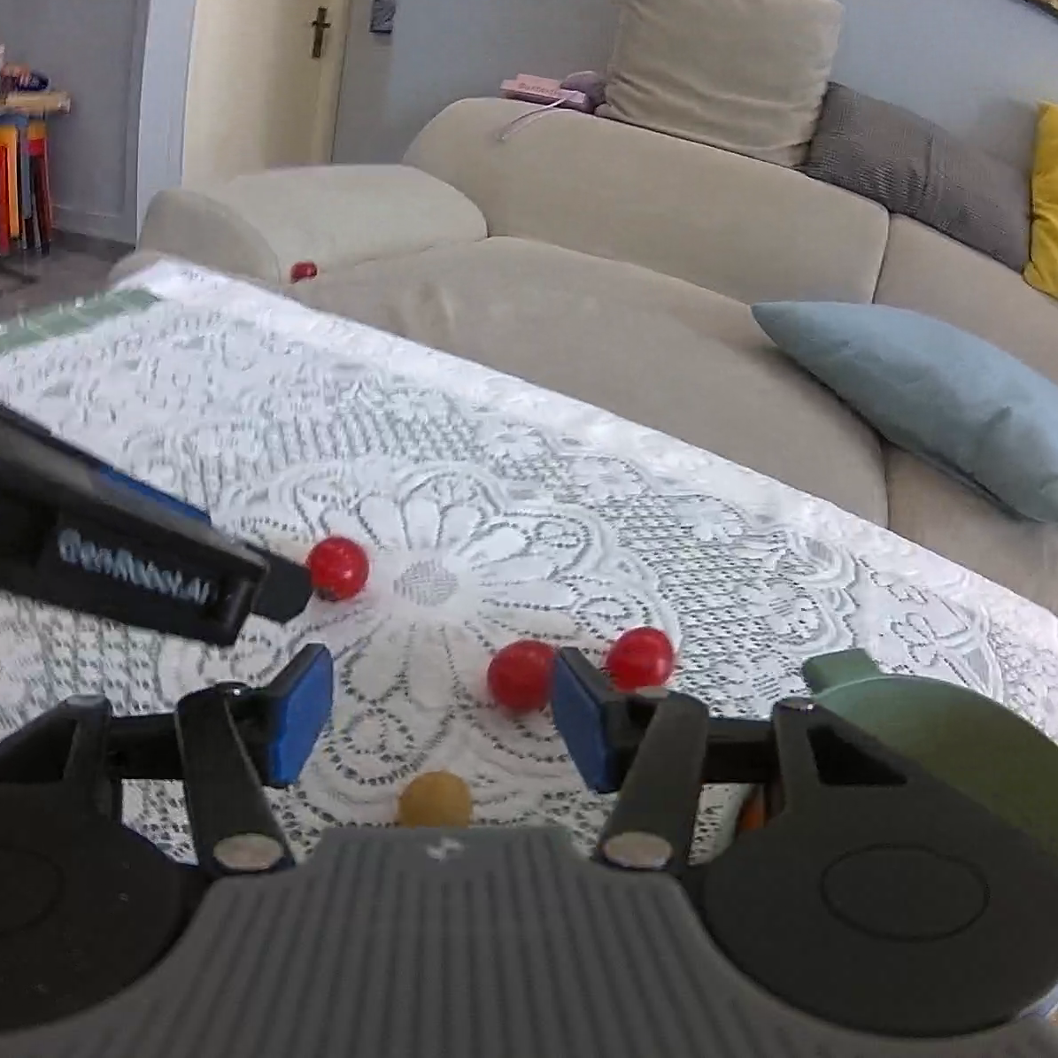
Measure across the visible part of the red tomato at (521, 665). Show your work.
Actual size ≈ 3.0 cm
Endpoints: (521, 640), (521, 712)
Size in the image = 712 - 640 = 72 px
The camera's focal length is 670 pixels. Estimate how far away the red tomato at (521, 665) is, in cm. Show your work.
Distance from the camera = focal length * actual size / size in the image = 670 * 3.0 / 72 = 27.9 cm
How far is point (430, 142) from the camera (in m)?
1.273
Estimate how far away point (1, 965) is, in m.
0.034
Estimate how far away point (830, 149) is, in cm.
97.4
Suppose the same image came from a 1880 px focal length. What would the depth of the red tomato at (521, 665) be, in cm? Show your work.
Distance from the camera = focal length * actual size / size in the image = 1880 * 3.0 / 72 = 78.3 cm
